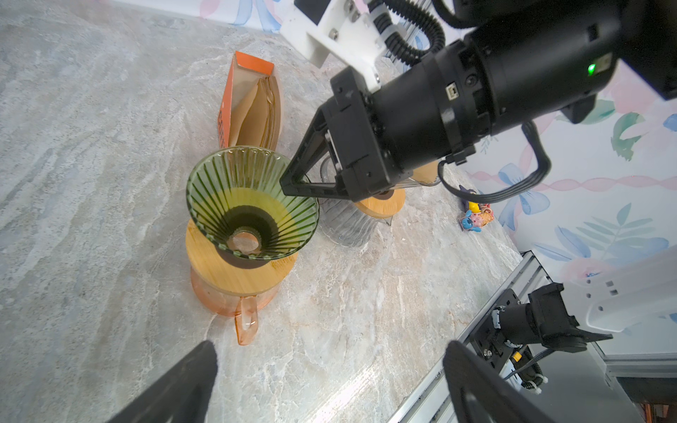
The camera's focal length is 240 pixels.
The round wooden collar near (x=379, y=206) left of the jaws?
1) No
2) Yes
Answer: 1
Going by the photo, to move the orange box near (x=250, y=113) to where the round wooden collar near (x=379, y=206) is, would you go right or left?
1) right
2) left
Answer: 1
Which vertical direction in the image should the gripper move in to avoid contact with the orange box near (x=250, y=113)?
1) down
2) up
Answer: 1
